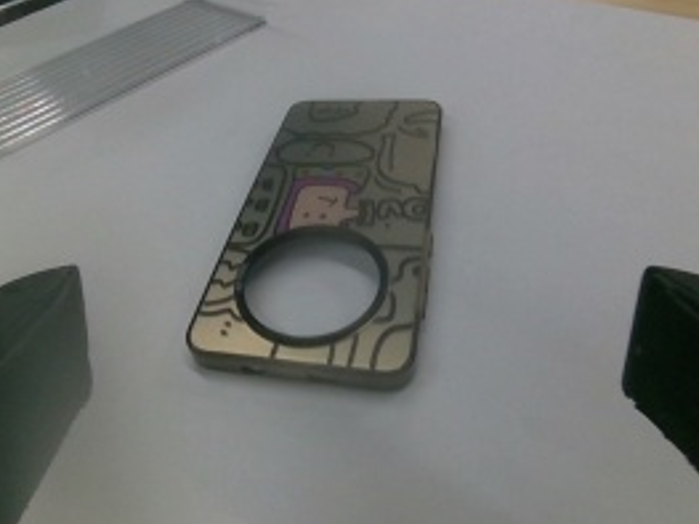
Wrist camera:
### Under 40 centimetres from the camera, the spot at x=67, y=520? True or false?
true

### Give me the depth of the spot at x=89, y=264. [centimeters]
24.0 centimetres

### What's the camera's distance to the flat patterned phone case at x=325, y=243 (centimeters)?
23.6 centimetres

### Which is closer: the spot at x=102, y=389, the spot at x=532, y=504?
the spot at x=532, y=504

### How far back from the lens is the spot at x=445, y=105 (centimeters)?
31.0 centimetres

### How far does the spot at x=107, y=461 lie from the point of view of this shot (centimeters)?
17.5 centimetres

